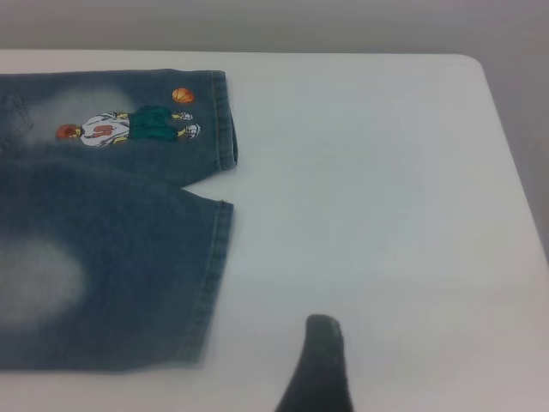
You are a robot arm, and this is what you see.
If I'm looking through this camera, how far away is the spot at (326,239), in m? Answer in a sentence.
In camera coordinates, the spot at (326,239) has a depth of 0.508 m.
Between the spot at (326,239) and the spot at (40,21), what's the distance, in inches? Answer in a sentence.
A string stretched from the spot at (326,239) to the spot at (40,21) would measure 20.1 in.
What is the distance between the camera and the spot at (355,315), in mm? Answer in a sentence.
The spot at (355,315) is at a depth of 460 mm.
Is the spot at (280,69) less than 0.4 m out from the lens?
No.
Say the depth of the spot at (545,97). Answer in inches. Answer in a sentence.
The camera is separated from the spot at (545,97) by 27.1 in.
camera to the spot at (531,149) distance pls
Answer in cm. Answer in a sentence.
The spot at (531,149) sits 73.0 cm from the camera.
